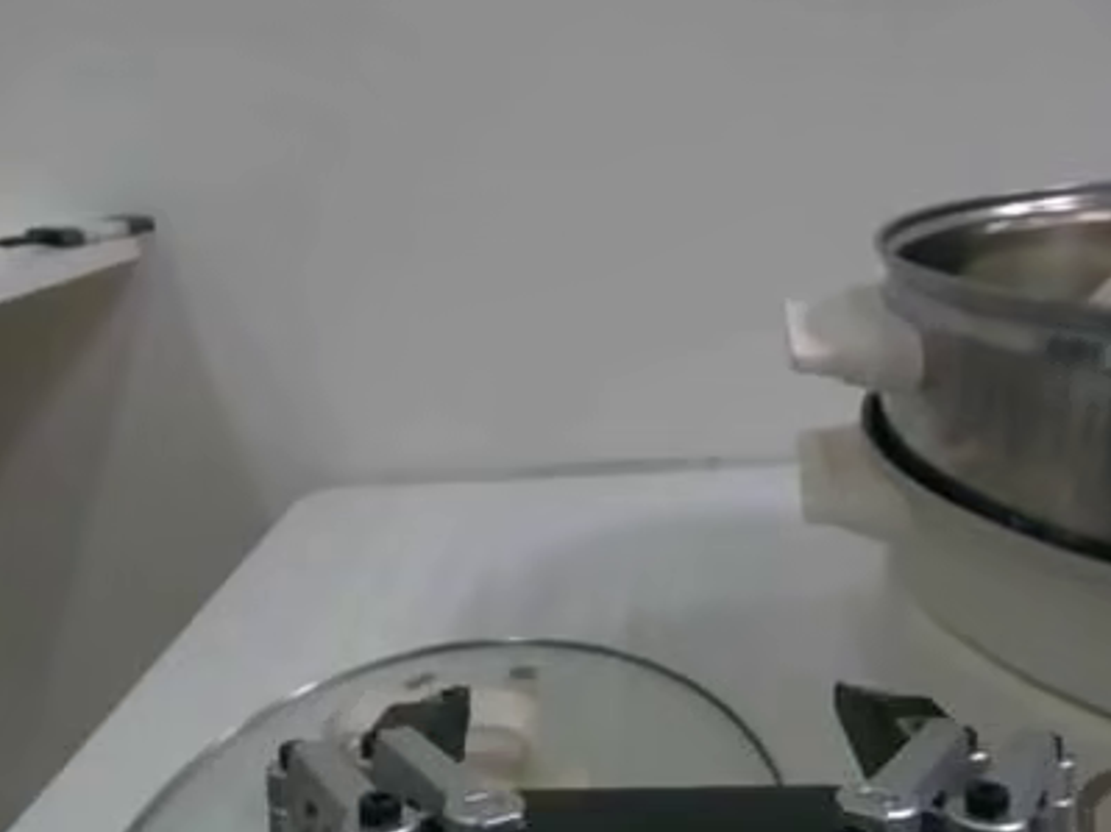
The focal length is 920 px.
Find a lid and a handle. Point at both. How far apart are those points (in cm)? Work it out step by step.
Lid: pixel (588, 719), depth ≈ 44.6 cm
Handle: pixel (856, 340), depth ≈ 32.2 cm
Offset in the image plane ≈ 19.1 cm
Depth offset = 44.6 - 32.2 = 12.4 cm
Total distance = √(offset in the image plane² + depth offset²) = √(19.1² + 12.4²) = 22.8 cm
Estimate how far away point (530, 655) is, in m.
0.49
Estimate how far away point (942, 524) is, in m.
0.31
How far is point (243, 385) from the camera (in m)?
0.73
